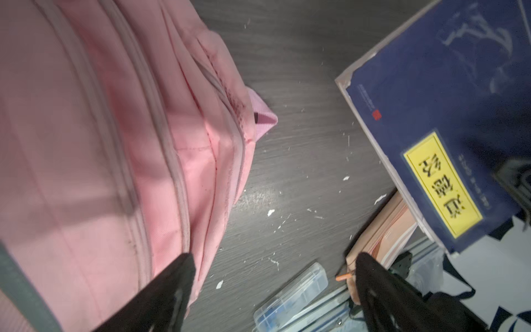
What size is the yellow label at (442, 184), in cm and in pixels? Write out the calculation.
Real size ≈ 8.4 cm
Edge pixels: (419, 142), (467, 229)
Apparent size = sqrt((467 - 419)^2 + (229 - 142)^2) = 99 px
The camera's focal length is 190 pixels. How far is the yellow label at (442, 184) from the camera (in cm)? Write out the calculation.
Distance from the camera = focal length * real size / apparent size = 190 * 8.4 / 99 = 16.1 cm
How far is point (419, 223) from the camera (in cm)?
16.5
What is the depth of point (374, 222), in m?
0.349
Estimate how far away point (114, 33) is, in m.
0.116
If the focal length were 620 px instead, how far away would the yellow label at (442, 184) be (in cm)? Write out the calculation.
Distance from the camera = focal length * real size / apparent size = 620 * 8.4 / 99 = 52.6 cm
